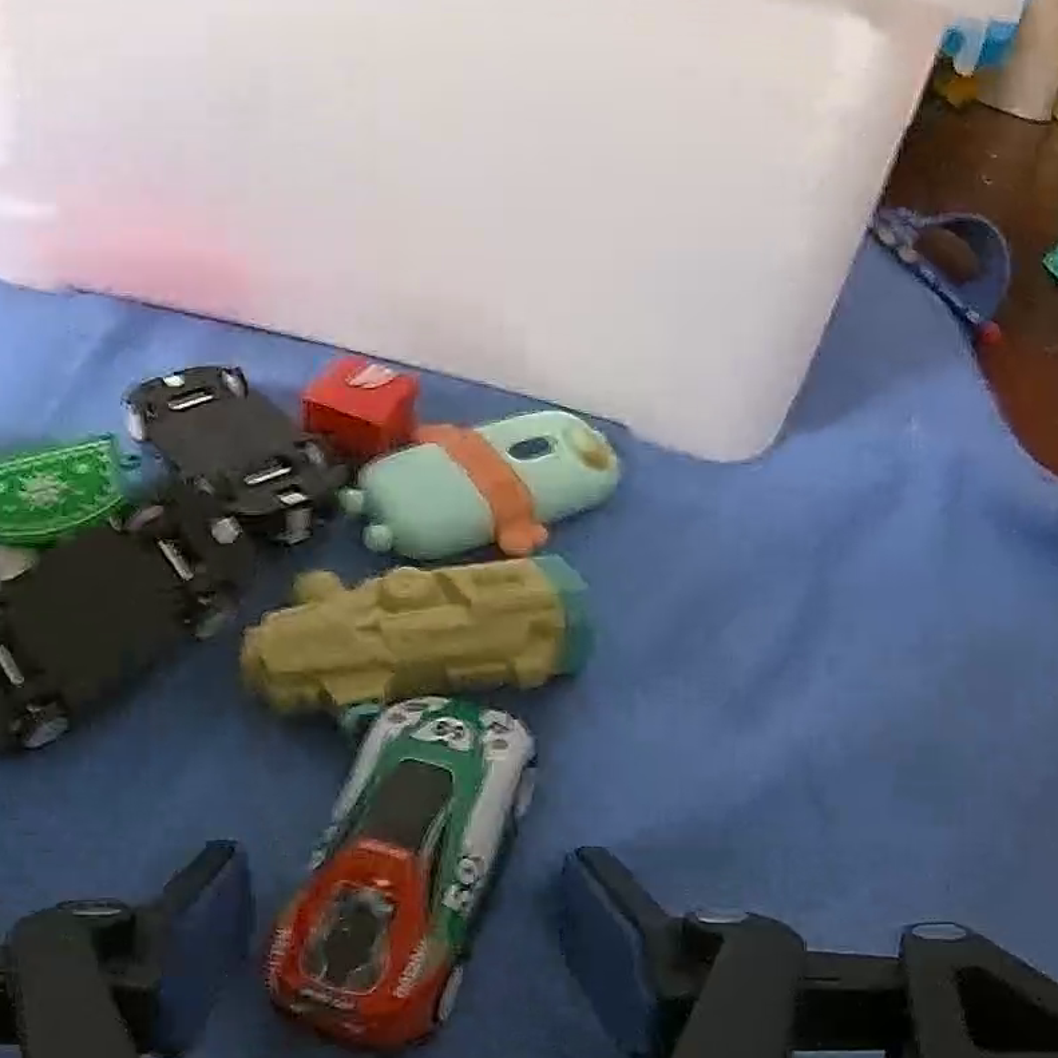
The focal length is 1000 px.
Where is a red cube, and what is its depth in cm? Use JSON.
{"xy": [364, 408], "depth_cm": 21.0}
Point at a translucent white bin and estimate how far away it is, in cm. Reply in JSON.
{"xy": [542, 100], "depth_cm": 17.6}
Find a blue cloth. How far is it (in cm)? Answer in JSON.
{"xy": [891, 673], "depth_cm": 19.5}
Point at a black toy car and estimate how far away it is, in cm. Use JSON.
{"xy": [222, 438], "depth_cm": 20.7}
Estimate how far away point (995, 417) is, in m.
0.261
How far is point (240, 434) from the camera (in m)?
0.209
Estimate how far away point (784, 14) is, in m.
0.143
